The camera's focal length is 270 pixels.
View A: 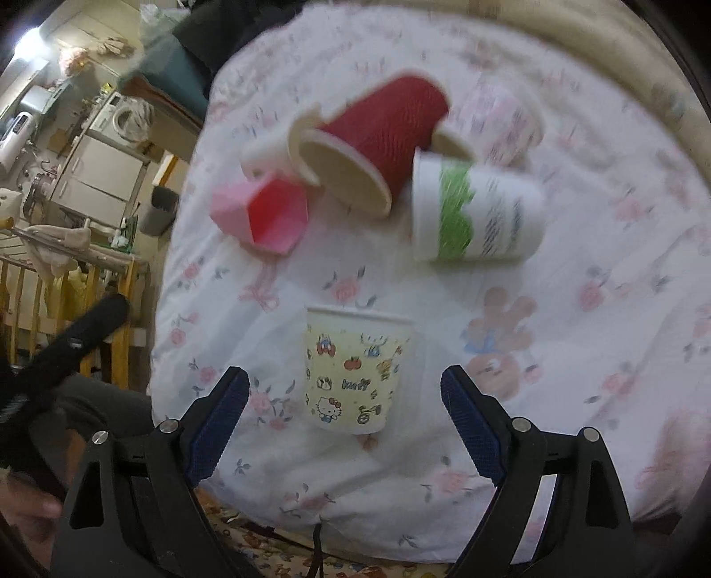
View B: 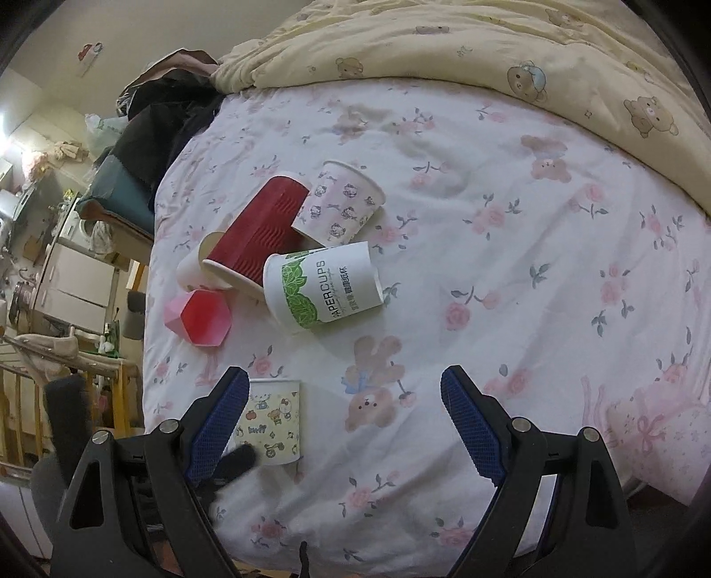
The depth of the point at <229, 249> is 0.233 metres.
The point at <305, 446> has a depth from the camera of 0.213 metres.
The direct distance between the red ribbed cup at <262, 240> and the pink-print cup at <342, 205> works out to 0.080 metres.
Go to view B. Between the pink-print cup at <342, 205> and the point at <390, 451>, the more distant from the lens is the pink-print cup at <342, 205>.
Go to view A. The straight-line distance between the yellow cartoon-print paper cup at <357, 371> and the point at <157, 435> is 0.102 metres.
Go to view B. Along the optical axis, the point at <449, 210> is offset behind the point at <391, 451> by 0.052 metres.
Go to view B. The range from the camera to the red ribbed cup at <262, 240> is 0.242 metres.
